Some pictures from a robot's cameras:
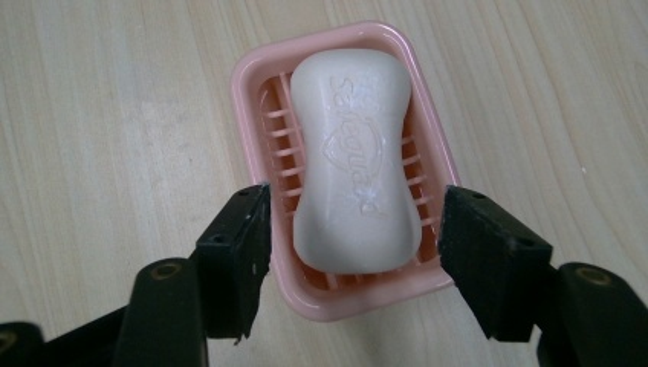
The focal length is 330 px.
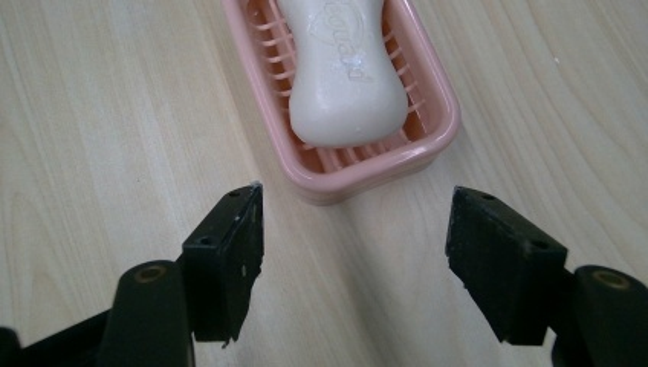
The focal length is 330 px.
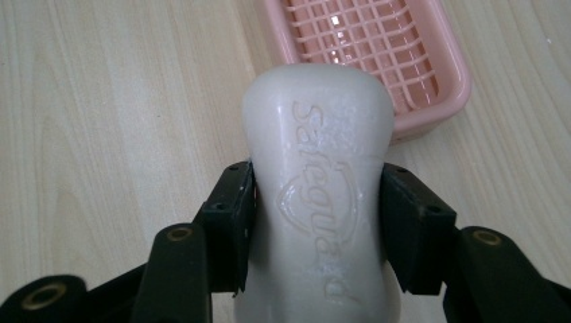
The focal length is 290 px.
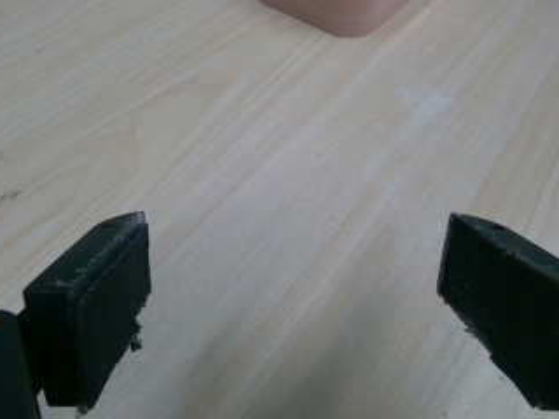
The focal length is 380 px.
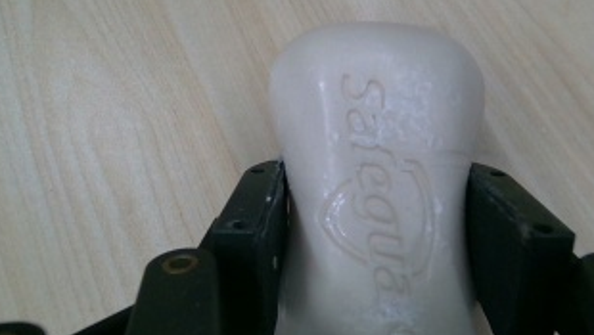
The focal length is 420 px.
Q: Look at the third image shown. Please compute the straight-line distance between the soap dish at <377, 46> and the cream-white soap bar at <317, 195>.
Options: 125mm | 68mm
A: 125mm
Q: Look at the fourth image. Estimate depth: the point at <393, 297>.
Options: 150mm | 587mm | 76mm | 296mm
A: 150mm
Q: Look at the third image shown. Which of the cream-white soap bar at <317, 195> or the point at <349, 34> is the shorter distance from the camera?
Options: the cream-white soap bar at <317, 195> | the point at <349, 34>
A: the cream-white soap bar at <317, 195>
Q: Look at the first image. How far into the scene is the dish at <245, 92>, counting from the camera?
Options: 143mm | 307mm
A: 143mm
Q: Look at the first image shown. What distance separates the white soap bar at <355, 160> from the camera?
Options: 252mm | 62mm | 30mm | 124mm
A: 124mm
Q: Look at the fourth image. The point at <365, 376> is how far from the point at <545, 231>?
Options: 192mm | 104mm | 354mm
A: 104mm
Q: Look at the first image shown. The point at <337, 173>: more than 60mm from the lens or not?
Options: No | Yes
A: Yes
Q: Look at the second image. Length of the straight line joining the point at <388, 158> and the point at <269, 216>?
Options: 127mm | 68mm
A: 68mm
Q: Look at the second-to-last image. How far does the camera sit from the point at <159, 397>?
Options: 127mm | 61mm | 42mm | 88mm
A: 127mm
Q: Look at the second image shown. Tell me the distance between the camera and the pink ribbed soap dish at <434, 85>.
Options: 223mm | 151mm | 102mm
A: 151mm
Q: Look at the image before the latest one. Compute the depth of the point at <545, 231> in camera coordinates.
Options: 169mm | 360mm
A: 169mm
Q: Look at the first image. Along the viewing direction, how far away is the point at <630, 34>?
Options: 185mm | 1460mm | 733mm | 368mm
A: 185mm
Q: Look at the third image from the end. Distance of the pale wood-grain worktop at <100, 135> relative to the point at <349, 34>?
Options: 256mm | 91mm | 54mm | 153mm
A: 153mm
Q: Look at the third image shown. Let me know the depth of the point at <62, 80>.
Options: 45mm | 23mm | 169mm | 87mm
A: 169mm
